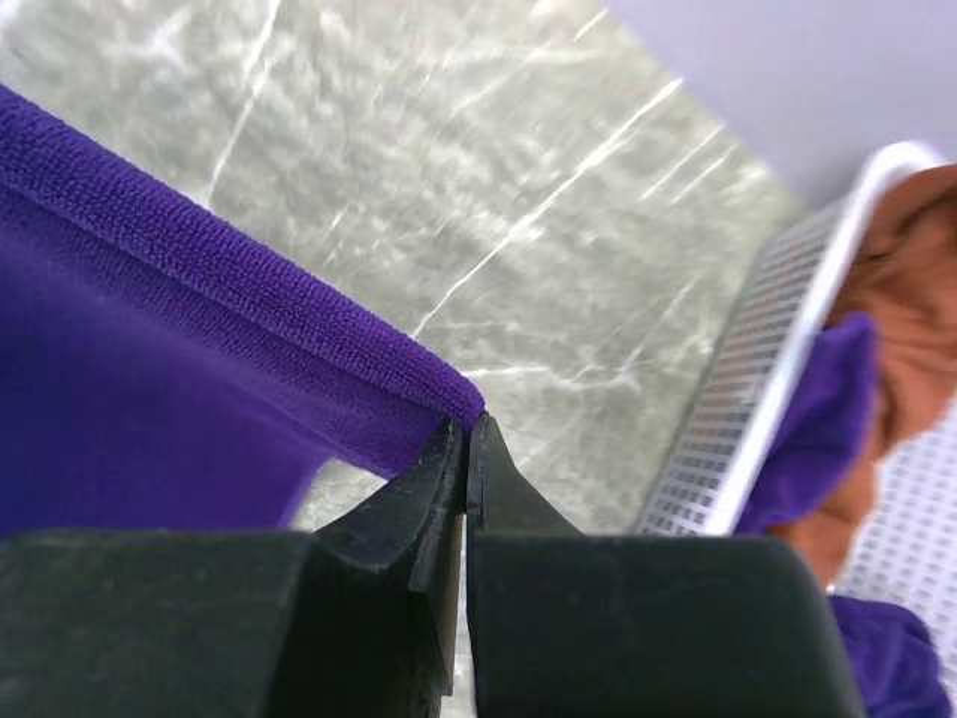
distance camera to the basket - 43.6 centimetres
real length of the purple towel seen at 823,433 - 12.6 centimetres
Euclidean the basket seen at 902,564–the rust-brown towel seen at 902,277 - 23.2 centimetres
